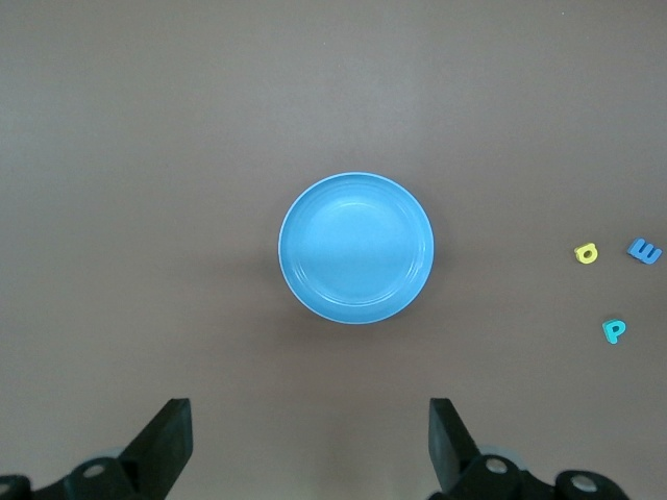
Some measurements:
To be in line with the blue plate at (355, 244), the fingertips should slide 3 cm right.
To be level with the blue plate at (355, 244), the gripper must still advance 37 cm.
